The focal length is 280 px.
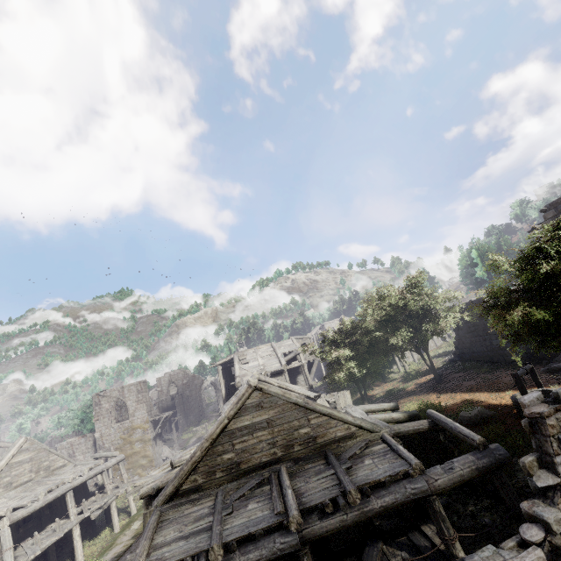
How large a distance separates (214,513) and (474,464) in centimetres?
832

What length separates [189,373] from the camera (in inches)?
2512

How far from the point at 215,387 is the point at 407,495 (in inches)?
2242

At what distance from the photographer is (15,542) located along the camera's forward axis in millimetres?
17188

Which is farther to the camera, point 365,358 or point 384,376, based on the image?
point 384,376

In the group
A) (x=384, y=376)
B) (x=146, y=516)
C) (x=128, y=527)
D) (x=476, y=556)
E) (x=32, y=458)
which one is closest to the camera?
(x=476, y=556)

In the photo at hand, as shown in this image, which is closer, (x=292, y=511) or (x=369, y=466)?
(x=292, y=511)

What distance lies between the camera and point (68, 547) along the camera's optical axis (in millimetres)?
20422

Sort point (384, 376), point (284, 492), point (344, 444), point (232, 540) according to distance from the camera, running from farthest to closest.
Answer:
point (384, 376) → point (344, 444) → point (284, 492) → point (232, 540)

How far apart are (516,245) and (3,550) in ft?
201

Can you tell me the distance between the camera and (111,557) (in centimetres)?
1808

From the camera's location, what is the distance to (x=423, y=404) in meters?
17.4

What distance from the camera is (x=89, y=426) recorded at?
4025 cm

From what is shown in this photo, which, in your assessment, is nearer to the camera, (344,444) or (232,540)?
(232,540)

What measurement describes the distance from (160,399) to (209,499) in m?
55.8

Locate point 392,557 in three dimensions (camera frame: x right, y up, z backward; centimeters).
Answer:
(354, -879, -889)

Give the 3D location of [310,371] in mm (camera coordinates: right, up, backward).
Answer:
(3773, -11320, -35000)

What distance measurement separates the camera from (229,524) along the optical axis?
27.4ft

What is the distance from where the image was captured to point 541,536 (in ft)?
21.6

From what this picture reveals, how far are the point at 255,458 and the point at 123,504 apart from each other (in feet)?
95.3

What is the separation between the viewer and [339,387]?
3738 cm

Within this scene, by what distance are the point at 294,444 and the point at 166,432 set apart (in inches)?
2076

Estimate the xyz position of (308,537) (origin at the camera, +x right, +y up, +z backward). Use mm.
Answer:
(800, -7226, -7879)
